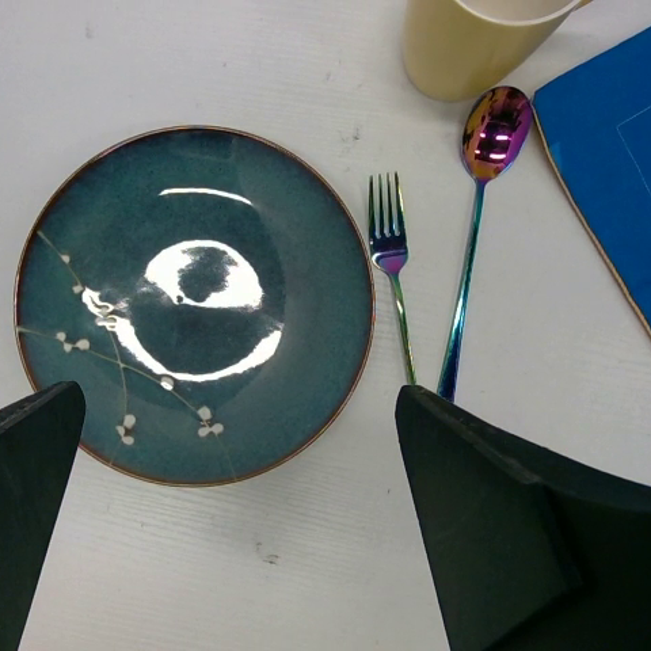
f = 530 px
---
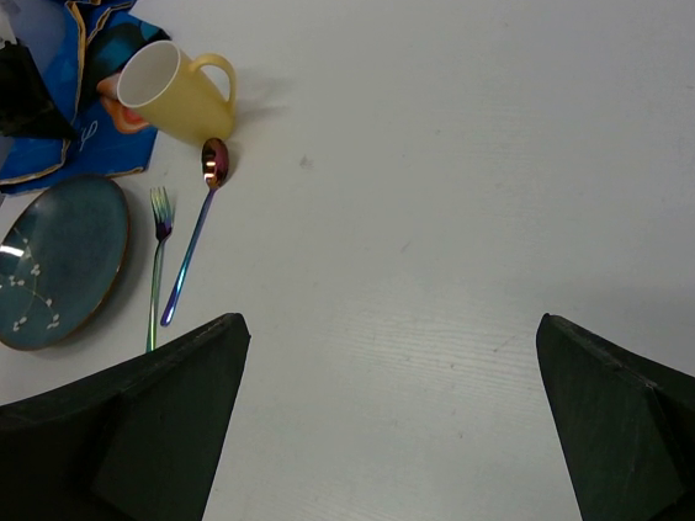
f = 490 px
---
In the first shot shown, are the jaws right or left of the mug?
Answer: left
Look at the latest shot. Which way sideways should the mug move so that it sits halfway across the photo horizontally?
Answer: right
